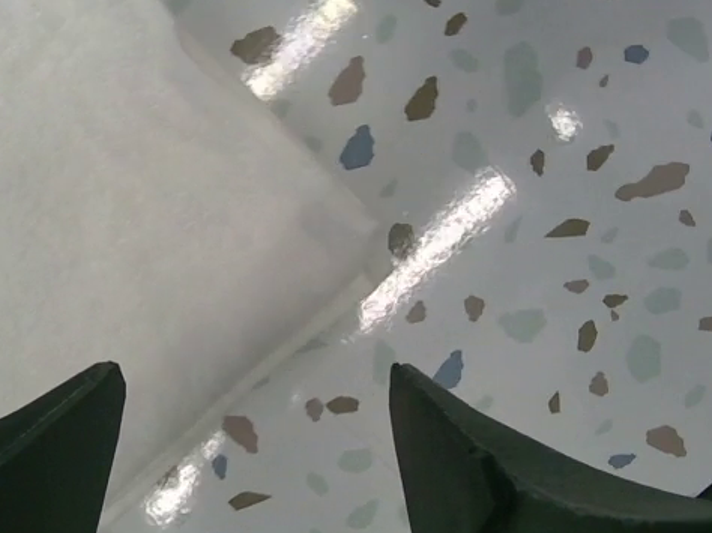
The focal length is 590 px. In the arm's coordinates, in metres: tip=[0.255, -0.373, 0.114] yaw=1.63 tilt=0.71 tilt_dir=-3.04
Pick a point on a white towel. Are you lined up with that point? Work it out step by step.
White towel: at (68, 201)
Going straight down, the gripper lands at: (272, 303)
Offset right in the image ≈ -0.084 m
Offset up in the image ≈ 0.042 m
Image right, in the arm's axes = (cos(yaw), sin(yaw)) = (cos(1.63), sin(1.63)) = (-0.059, 0.998)
Image up, in the arm's axes = (-sin(yaw), cos(yaw)) = (-0.998, -0.059)
Move = offset right · image right + offset up · image up = -0.084 · (-0.059, 0.998) + 0.042 · (-0.998, -0.059) = (-0.037, -0.086) m
Goal = tip + move = (0.255, -0.373) + (-0.037, -0.086) = (0.218, -0.459) m
Length of the move = √((-0.037)² + (-0.086)²) = 0.094 m
Lined up (within 0.02 m)? 0.094 ≥ 0.02, so no
